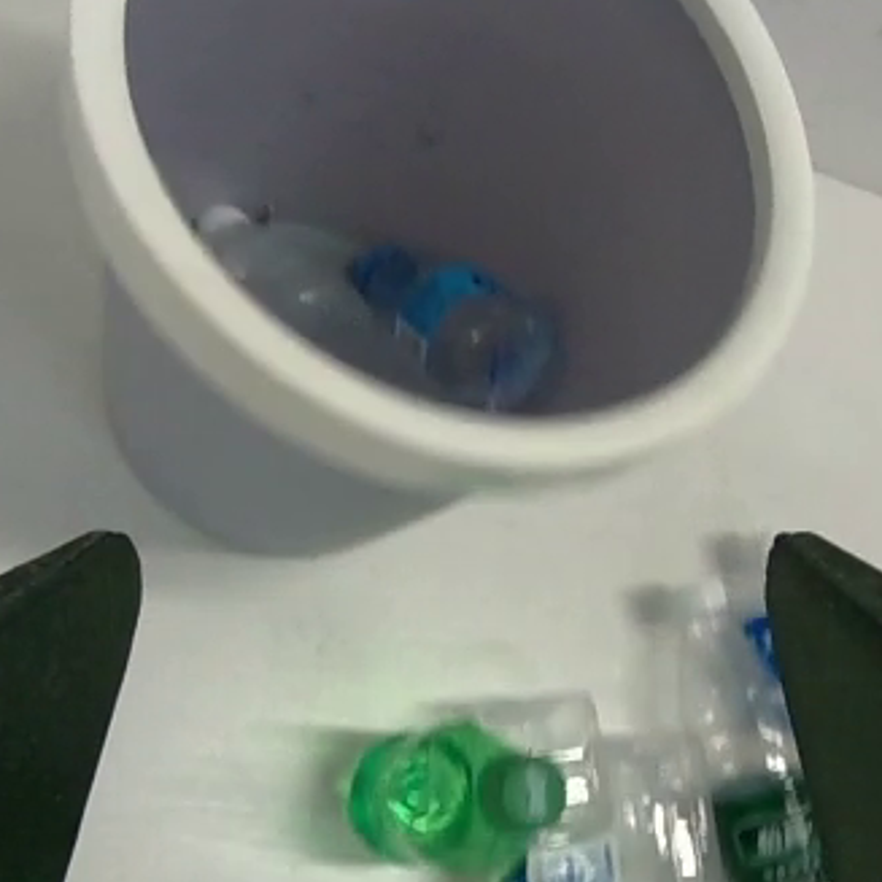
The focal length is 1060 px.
> The green bottle near <443, 799> left of the gripper? True or false?
true
> How much reach is still needed along the approach axis to get level with the green bottle near <443, 799> (centimetres)?
7.4
